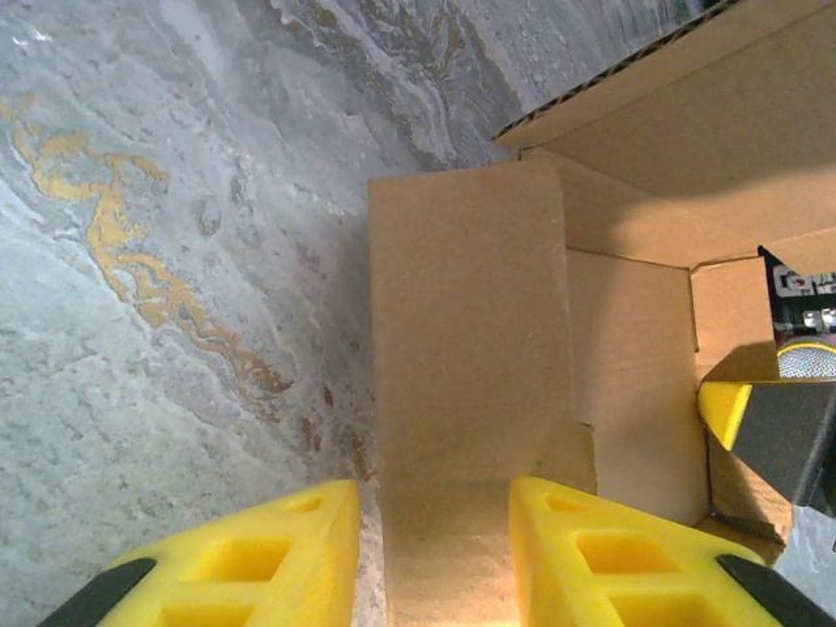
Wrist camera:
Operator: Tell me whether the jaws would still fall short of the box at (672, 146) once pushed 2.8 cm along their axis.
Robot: Yes.
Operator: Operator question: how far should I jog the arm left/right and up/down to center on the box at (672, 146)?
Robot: Right by 5.7 cm; up by 5.5 cm.
